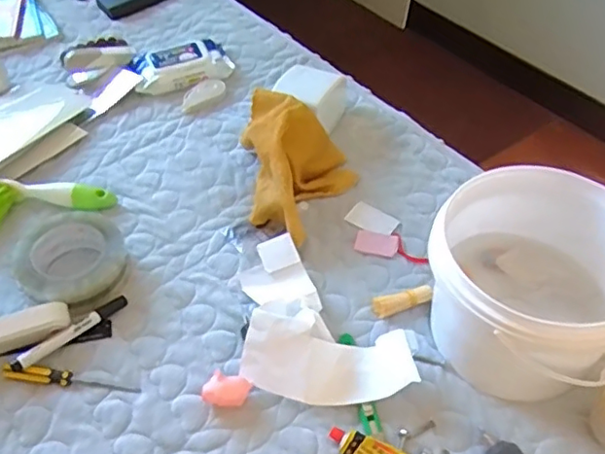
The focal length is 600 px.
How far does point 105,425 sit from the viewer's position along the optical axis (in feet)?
1.923

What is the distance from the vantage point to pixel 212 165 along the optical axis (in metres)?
0.840

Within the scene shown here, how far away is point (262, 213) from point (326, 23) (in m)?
1.443

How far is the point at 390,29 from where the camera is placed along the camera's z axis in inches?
79.03

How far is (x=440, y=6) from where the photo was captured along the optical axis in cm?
196.5

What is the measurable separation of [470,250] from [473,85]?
1.443 meters

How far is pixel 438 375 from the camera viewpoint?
623 mm

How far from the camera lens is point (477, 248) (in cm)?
66.2

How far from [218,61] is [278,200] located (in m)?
0.361

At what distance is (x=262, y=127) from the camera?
2.560 ft

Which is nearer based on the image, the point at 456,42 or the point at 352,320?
the point at 352,320

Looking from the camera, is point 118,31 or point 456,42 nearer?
point 118,31

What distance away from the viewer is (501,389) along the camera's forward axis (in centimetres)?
61.3

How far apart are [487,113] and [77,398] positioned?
65.54 inches

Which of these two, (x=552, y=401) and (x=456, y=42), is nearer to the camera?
(x=552, y=401)

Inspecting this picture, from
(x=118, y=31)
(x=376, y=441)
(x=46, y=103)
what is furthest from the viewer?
(x=118, y=31)

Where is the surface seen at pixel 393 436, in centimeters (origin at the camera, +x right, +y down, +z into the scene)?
(8.8, 20.2, 57.8)

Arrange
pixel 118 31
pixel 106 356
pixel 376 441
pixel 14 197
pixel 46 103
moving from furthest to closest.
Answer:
pixel 118 31
pixel 46 103
pixel 14 197
pixel 106 356
pixel 376 441

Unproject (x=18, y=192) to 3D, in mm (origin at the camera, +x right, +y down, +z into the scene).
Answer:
(-367, -44, 771)

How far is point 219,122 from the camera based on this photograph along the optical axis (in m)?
0.897

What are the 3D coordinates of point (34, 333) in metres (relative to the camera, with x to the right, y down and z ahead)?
(-0.282, 0.113, 0.627)

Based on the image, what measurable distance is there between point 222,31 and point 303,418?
70.5 centimetres

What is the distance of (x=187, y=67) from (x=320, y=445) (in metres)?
0.622
